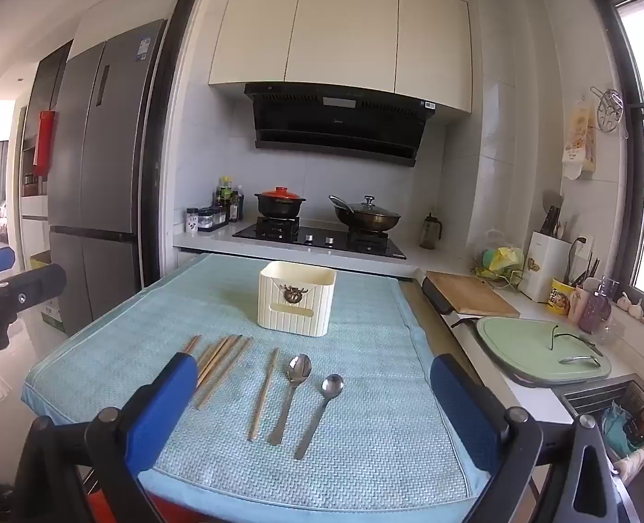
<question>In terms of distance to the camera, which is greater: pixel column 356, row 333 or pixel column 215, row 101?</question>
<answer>Pixel column 215, row 101</answer>
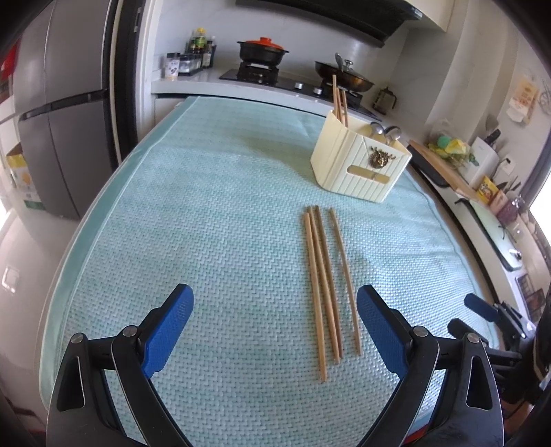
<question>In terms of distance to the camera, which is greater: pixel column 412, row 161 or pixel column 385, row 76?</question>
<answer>Pixel column 385, row 76</answer>
